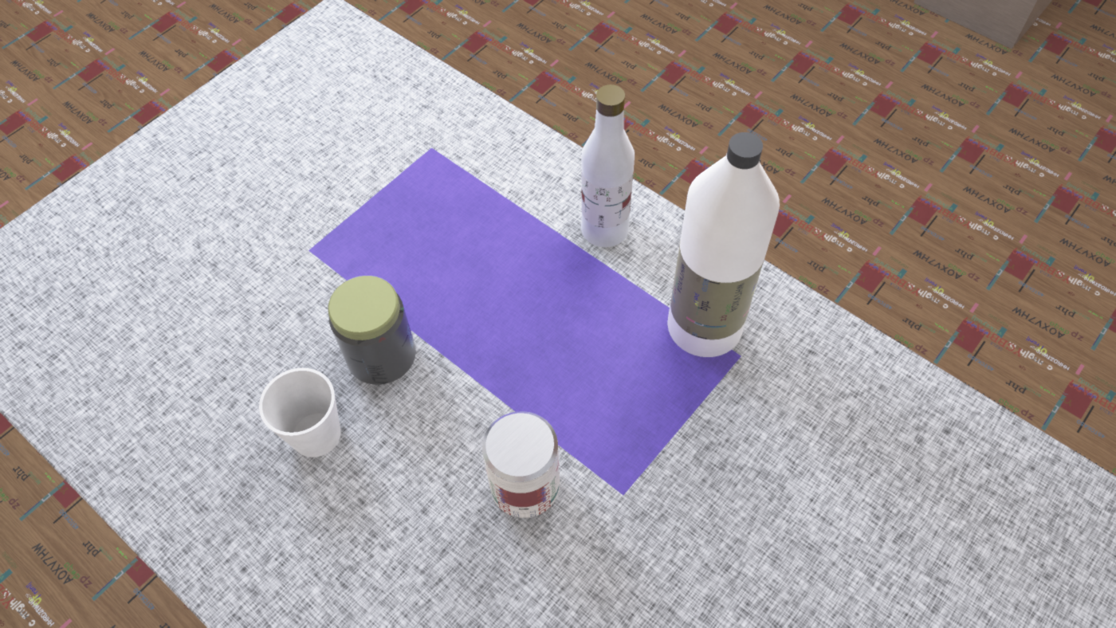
Next, the distance between the surface at <9, 51> and the surface at <944, 406>. In inches, please. Answer in a sentence.
The surface at <9, 51> and the surface at <944, 406> sit about 98.8 inches from each other.
dist the cup seen at <302, 410> to the bottle seen at <722, 249> (inches)? Answer in a sentence.
The actual distance between the cup seen at <302, 410> and the bottle seen at <722, 249> is close to 19.3 inches.
I need the depth offset of the surface at <151, 118> relative to the bottle seen at <722, 249>, please. In inches, please. Answer in a sentence.
Seen from the camera, the surface at <151, 118> lies further off than the bottle seen at <722, 249> by about 56.8 inches.
Range to the jar seen at <371, 329> (inches)? Answer in a sentence.
Looking through the camera, the jar seen at <371, 329> is about 37.9 inches away.
What distance separates the surface at <1076, 416> from the jar seen at <371, 329> (inches)? Answer in a sentence.
Measured point to point, the surface at <1076, 416> and the jar seen at <371, 329> are 60.5 inches apart.
I want to know how far the surface at <825, 97> is from the surface at <151, 118>. In inches, please. Answer in a sentence.
The real-world distance between the surface at <825, 97> and the surface at <151, 118> is approximately 66.8 inches.
How far away from the viewer does the cup seen at <302, 410> sit (inches)? Answer in a sentence.
The camera depth at the cup seen at <302, 410> is 40.3 inches.
